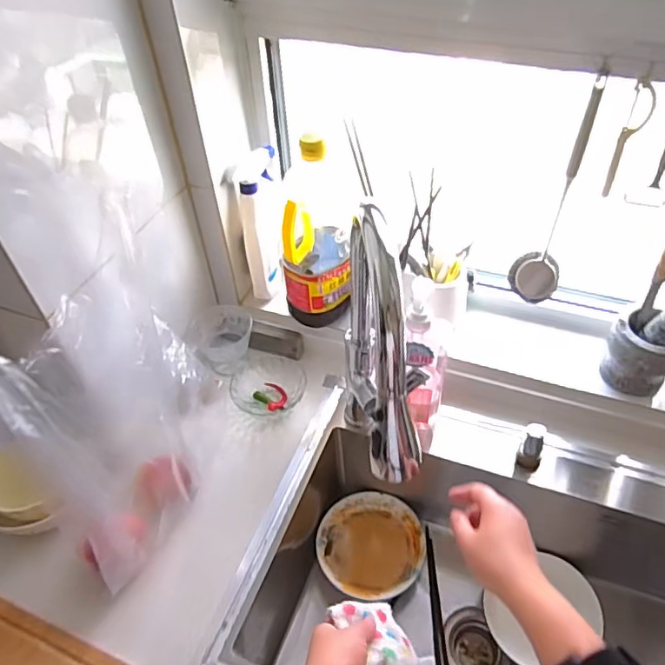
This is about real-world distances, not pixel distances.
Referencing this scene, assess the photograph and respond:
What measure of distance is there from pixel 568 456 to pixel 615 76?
650mm

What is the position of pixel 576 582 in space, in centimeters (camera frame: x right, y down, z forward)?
(38.6, 39.6, 83.2)

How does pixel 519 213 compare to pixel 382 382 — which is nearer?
pixel 382 382

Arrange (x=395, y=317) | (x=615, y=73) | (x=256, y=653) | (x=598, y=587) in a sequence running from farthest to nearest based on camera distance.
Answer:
(x=598, y=587) > (x=256, y=653) > (x=615, y=73) > (x=395, y=317)

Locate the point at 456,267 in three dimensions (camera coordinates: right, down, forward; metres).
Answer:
(0.196, -0.101, 0.851)

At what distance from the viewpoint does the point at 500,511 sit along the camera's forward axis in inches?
20.09

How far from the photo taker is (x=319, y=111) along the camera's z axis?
869mm

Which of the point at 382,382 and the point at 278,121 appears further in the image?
the point at 278,121

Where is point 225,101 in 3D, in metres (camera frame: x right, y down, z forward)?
(-0.154, -0.334, 0.807)

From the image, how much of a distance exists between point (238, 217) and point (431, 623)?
0.719m

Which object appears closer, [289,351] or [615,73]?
[615,73]

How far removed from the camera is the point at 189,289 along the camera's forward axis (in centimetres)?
90.2

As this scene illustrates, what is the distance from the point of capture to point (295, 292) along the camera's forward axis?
0.901m

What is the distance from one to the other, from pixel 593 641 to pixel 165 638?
490 millimetres

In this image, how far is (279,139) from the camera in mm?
891

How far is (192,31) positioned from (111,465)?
23.44 inches

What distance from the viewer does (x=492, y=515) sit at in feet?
1.676

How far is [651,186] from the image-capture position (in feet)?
2.286

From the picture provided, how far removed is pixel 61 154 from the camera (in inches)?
35.78

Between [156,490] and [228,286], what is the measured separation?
0.399 meters

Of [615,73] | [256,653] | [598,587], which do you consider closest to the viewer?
[615,73]

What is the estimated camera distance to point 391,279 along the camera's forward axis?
0.476 meters

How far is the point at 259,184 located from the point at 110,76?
310 millimetres
